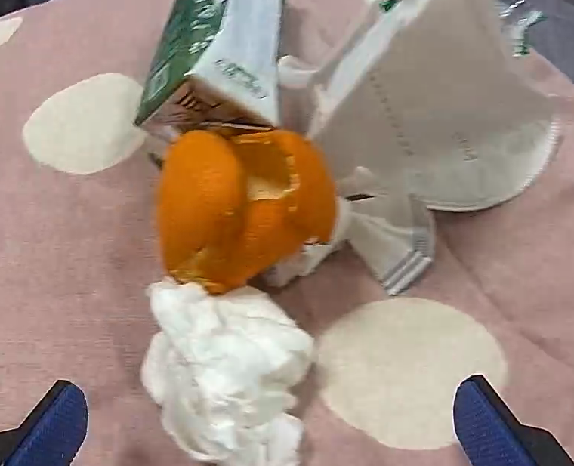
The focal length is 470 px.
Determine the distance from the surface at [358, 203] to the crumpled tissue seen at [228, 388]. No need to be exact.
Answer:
~10 centimeters
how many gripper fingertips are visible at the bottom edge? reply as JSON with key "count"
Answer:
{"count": 2}
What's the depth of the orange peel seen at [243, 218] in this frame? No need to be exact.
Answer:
~14 centimeters
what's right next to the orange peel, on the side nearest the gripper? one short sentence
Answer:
A crumpled white tissue is next to the orange peel.
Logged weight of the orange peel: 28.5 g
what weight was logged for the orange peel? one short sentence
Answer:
The orange peel's logged weight is 28.5 g.
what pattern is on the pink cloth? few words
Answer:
large cream-coloured round spots
